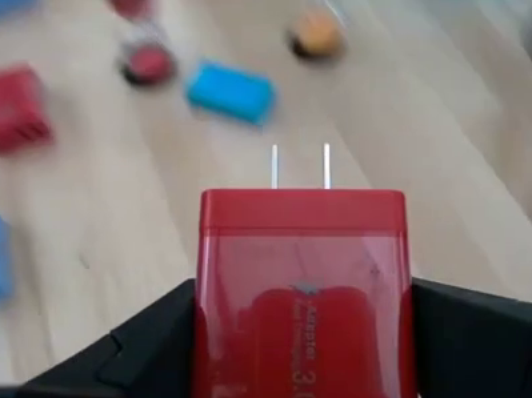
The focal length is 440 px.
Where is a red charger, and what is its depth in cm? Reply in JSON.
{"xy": [306, 373], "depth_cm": 8.5}
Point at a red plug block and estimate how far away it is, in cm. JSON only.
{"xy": [10, 88], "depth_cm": 31.8}
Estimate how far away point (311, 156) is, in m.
0.33
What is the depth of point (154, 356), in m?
0.07
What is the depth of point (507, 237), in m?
0.30
